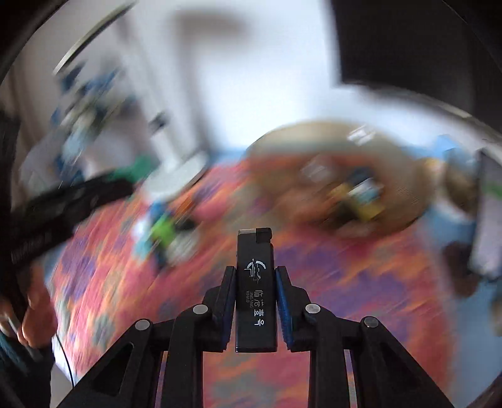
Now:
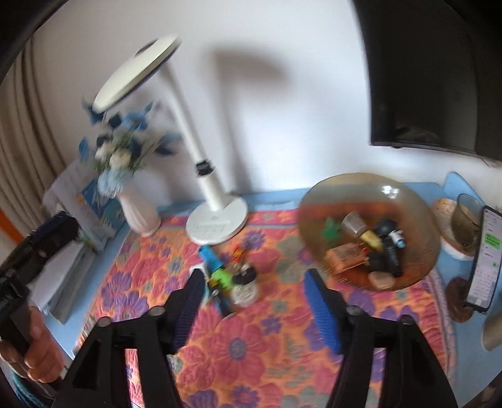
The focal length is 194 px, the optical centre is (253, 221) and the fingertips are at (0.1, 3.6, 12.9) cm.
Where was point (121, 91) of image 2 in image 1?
[72, 51]
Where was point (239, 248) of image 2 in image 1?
[190, 198]
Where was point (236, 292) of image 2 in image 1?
[176, 246]
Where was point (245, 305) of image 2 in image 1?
[184, 260]
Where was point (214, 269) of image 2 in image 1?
[159, 222]
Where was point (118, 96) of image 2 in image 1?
[69, 56]
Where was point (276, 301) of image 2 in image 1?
[218, 255]
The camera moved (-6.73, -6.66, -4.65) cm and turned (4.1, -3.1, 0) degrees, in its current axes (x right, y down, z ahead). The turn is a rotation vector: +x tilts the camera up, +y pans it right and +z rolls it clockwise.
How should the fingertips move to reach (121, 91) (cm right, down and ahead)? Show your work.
Match in image 1: (72, 51)
Lens distortion: too large to triangulate
Depth by eye ≈ 14.7 cm
Right of the camera ≈ -15.4 cm
Down from the camera ≈ -15.3 cm
From the fingertips = (right, down, depth) - fingertips = (-15.4, -15.3, 14.7) - (0.1, 3.6, 12.9) = (-15.5, -18.9, 1.8) cm
Between the fingers? no
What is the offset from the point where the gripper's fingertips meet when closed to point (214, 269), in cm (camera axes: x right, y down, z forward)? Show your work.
Match in image 1: (159, 222)
Lens distortion: too large to triangulate
Depth by eye ≈ 34.8 cm
Right of the camera ≈ -7.1 cm
Down from the camera ≈ 8.9 cm
From the fingertips = (right, down, depth) - fingertips = (-7.1, 8.9, 34.8) - (0.1, 3.6, 12.9) = (-7.2, 5.3, 21.9) cm
Between the fingers? no
